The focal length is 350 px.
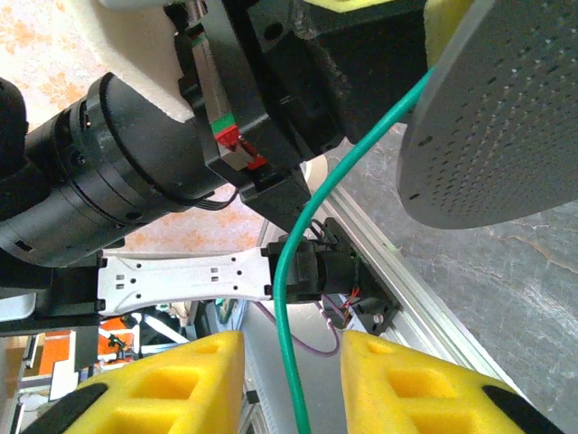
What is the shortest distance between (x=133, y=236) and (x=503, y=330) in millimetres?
665

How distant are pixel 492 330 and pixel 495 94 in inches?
13.06

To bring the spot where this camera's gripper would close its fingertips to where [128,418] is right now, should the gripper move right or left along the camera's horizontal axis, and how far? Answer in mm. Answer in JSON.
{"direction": "left", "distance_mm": 28}

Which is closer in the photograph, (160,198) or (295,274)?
(160,198)

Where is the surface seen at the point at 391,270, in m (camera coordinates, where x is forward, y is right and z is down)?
(0.463, 0.130, 0.074)

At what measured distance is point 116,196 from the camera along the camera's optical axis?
139mm

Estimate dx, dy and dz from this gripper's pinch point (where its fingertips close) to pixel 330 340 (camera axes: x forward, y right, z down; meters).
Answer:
(0.481, 0.061, 0.170)

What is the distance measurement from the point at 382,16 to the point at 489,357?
1.161ft

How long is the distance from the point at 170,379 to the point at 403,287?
40.9 centimetres

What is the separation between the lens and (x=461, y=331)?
36.9 cm

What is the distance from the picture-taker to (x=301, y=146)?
0.13 m

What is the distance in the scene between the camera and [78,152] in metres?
0.14

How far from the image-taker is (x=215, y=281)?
1.368 feet

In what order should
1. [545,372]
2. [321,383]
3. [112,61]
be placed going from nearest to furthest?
[112,61] → [545,372] → [321,383]

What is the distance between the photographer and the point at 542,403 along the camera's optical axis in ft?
0.98

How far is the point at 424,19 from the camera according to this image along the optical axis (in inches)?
3.90

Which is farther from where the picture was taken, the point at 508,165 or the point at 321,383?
the point at 321,383

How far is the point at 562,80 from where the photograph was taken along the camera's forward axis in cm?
7.7

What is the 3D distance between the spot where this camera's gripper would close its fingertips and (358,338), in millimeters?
19

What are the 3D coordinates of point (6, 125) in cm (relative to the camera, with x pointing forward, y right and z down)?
(11.2, -9.2, -2.8)

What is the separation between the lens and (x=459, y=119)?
82mm

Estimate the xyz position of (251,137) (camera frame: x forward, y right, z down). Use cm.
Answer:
(9.6, -1.1, -2.1)

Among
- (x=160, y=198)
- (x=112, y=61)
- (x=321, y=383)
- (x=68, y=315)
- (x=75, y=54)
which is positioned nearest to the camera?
(x=112, y=61)

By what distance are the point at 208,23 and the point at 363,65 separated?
4.9 centimetres

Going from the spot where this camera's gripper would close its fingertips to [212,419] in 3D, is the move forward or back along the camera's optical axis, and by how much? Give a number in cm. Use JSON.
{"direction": "back", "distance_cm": 3.5}

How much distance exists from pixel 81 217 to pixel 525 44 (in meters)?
0.16

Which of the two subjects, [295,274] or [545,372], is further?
[295,274]
